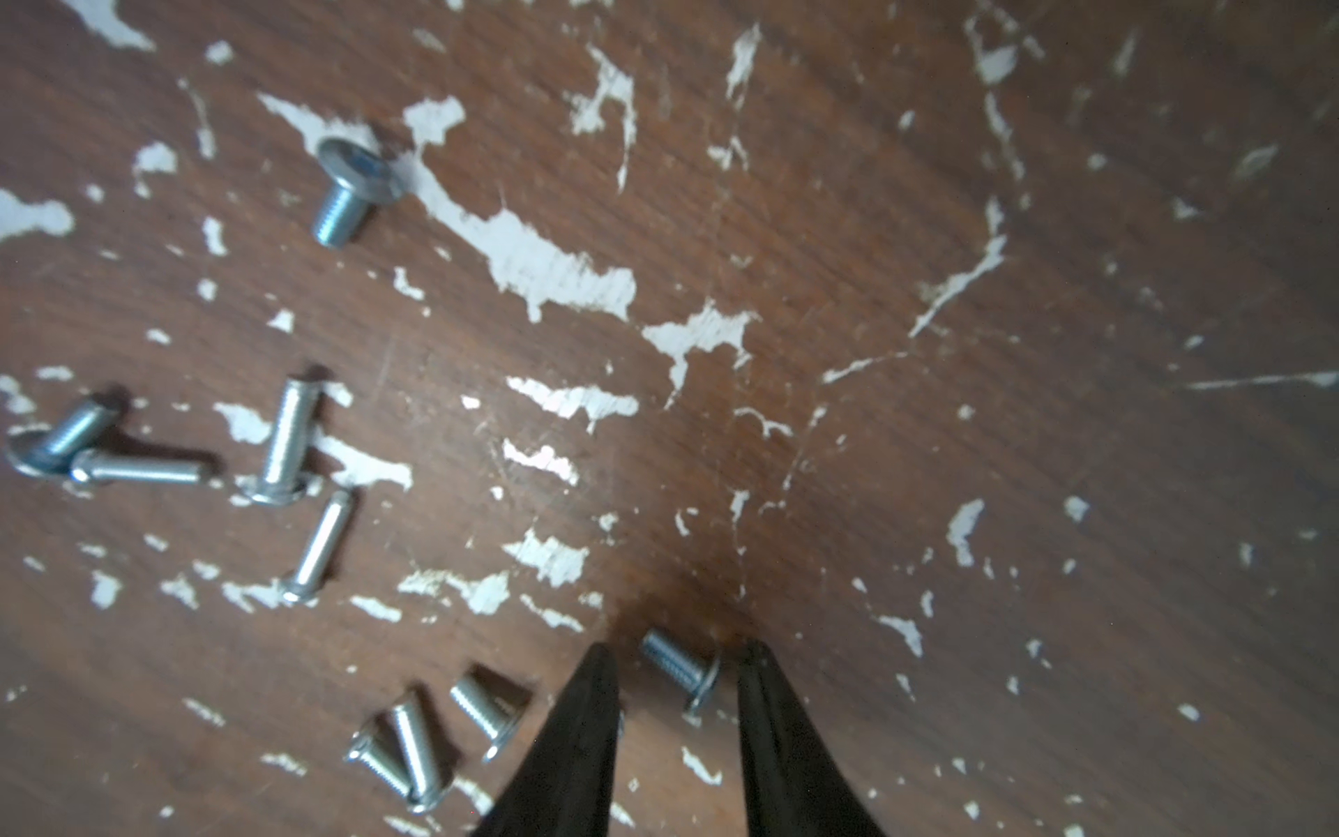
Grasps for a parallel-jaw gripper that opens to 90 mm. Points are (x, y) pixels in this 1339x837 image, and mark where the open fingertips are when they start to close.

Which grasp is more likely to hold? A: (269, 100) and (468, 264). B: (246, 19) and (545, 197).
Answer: A

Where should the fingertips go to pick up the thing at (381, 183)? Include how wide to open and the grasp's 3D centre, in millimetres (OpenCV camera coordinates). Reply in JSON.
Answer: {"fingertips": [[295, 158], [435, 243]], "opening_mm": 26, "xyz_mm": [-51, -32, 78]}

